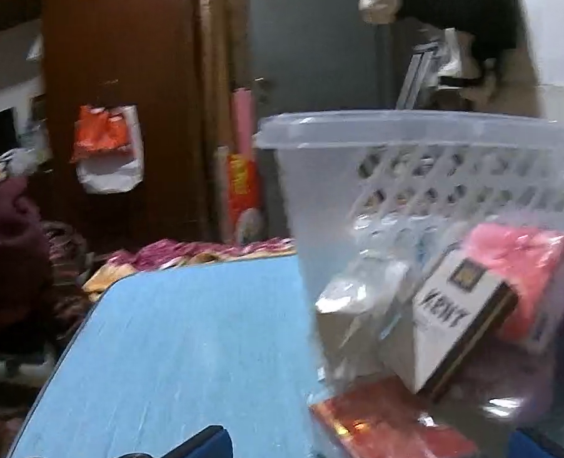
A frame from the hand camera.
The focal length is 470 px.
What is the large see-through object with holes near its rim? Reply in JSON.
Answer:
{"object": "plastic basket"}
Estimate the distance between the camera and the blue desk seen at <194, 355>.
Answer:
Roughly 270 millimetres.
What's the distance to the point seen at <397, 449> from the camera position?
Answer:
Roughly 141 millimetres.
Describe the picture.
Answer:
A clear plastic basket holding several small items stands on a light blue tabletop in a cluttered room with a brown door or cupboard behind.
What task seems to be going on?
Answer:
The gripper seems to be putting items into or taking them out of a plastic basket.
